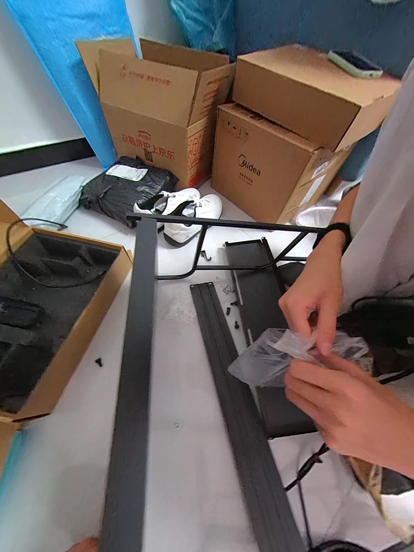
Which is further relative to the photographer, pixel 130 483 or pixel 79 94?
pixel 79 94

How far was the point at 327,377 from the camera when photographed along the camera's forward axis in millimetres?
182

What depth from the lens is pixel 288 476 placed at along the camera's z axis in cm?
29.8

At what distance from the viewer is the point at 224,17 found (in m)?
0.63

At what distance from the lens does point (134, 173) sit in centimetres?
62.1

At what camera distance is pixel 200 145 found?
618 mm

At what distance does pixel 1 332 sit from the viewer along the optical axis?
1.136 feet

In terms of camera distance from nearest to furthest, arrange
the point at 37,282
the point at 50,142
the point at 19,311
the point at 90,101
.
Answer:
1. the point at 19,311
2. the point at 37,282
3. the point at 90,101
4. the point at 50,142

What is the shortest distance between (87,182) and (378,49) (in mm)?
954

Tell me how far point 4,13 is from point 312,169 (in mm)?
873

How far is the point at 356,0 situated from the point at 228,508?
1184 mm

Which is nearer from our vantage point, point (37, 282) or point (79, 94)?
point (37, 282)

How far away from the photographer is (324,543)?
0.27m

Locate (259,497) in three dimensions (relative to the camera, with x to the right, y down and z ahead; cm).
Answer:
(9.0, 37.8, 29.7)

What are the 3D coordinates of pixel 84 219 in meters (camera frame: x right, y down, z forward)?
(-0.410, -0.191, 0.583)

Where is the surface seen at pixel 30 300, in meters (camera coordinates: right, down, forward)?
(-0.419, 0.057, 0.414)

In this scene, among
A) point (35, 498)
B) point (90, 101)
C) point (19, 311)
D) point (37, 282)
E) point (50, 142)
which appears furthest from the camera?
point (50, 142)

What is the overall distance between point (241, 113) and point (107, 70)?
411mm

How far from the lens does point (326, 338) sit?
21.5 centimetres

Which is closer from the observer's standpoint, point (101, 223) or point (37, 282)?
point (37, 282)

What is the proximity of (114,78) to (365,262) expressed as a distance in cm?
82.0

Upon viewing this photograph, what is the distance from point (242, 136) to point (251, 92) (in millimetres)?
188

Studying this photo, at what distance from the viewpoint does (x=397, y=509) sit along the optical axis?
0.30 meters
